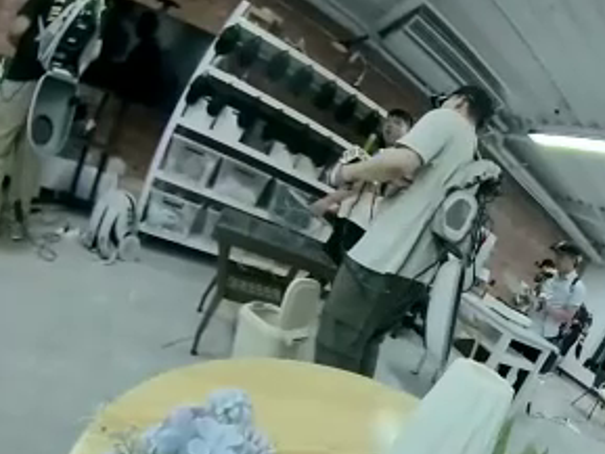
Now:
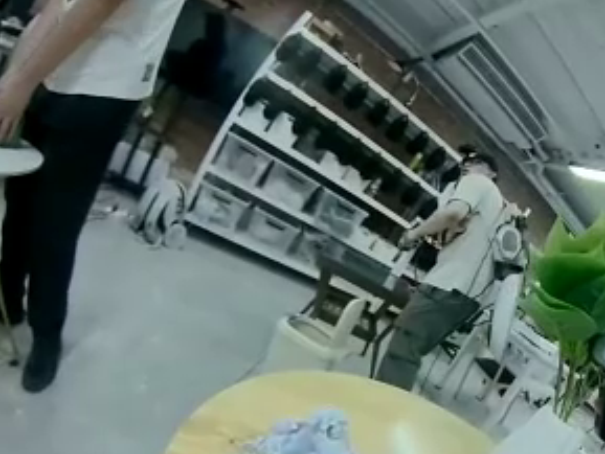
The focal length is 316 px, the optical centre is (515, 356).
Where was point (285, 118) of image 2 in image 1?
[230, 112]
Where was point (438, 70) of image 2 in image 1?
[385, 47]
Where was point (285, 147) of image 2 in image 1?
[233, 142]
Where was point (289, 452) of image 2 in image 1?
[166, 440]
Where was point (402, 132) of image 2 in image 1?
[352, 113]
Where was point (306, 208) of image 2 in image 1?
[260, 202]
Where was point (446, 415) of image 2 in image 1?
[398, 394]
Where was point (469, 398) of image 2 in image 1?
hidden
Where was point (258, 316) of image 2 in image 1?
[219, 320]
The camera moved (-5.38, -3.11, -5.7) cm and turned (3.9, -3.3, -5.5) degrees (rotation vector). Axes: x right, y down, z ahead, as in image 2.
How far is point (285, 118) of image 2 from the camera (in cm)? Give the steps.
Match in image 1: (230, 112)
Lens distortion: too large to triangulate
Estimated depth ≈ 180.6 cm
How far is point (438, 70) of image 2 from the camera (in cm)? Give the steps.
Match in image 1: (385, 47)
Lens distortion: too large to triangulate
Estimated depth ≈ 267.2 cm
